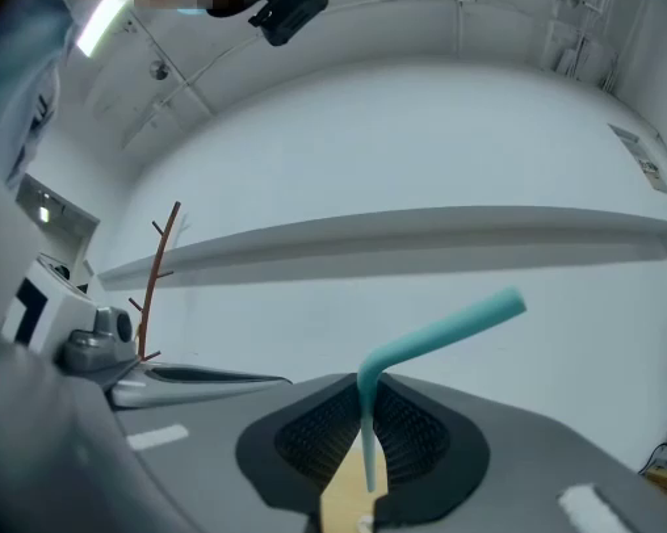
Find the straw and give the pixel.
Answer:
[440,335]

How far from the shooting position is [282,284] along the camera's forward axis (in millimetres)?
774

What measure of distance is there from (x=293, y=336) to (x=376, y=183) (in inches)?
23.17

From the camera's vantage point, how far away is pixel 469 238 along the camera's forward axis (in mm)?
592

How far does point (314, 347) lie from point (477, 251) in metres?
0.65

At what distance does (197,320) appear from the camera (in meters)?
0.88

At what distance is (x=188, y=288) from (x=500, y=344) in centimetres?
140.2

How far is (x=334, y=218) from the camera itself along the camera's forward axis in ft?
2.04

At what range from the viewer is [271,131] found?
2.961ft

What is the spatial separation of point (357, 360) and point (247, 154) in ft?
3.38

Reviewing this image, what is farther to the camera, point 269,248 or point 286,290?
point 269,248

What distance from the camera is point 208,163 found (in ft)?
3.36

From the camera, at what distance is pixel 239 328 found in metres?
0.77

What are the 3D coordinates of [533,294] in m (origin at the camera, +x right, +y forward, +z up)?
(0.642, 0.441, -0.085)

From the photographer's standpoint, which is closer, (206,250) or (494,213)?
(494,213)

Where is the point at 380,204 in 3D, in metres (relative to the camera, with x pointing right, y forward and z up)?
(0.136, 0.569, 0.189)

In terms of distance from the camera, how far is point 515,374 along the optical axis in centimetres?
38.2

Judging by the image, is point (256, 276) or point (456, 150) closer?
point (456, 150)
